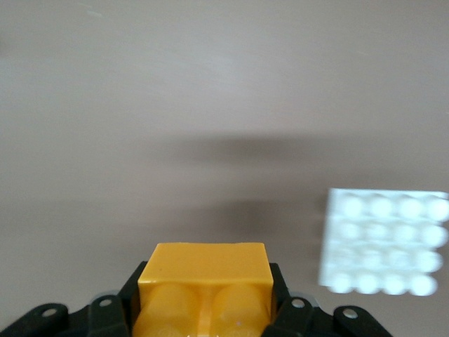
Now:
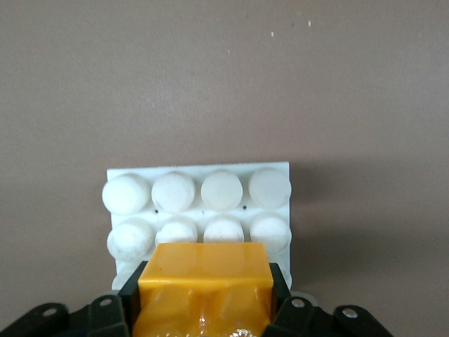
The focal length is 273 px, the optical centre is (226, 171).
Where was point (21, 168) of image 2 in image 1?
[281, 182]
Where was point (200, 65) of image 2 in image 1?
[405, 129]
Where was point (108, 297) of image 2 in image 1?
on the gripper
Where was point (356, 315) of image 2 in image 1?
on the gripper
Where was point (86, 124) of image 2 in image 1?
[327, 159]
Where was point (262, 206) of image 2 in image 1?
[433, 218]
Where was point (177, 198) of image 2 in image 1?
[386, 210]
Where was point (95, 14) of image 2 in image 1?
[347, 93]
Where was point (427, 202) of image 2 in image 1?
out of view
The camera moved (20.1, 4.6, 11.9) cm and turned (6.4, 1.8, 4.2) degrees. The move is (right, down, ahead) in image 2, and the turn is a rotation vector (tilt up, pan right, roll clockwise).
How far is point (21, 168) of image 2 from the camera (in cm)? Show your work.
Match in image 1: (281, 182)
Lens distortion: small
Without the rotation = (281, 182) rotated by (-6.4, -1.8, -4.2) degrees = (274, 209)
Shift in x = 274 - 21 = 253 px
Pixels from centre = 274 - 226 = 48 px
Depth = (focal length * move right - pixels from centre * move ahead) / shift = (273 * 20.1 - 48 * 11.9) / 253 = (5487.3 - 571.2) / 253 = 4916.1 / 253 = 19.4 cm
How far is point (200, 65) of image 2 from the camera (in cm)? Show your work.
Match in image 1: (405, 129)
Lens distortion: small
Without the rotation = (405, 129) rotated by (-6.4, -1.8, -4.2) degrees = (388, 148)
Shift in x = 388 - 200 = 188 px
Pixels from centre = 388 - 226 = 162 px
Depth = (focal length * move right - pixels from centre * move ahead) / shift = (273 * 20.1 - 162 * 11.9) / 188 = (5487.3 - 1927.8) / 188 = 3559.5 / 188 = 18.9 cm
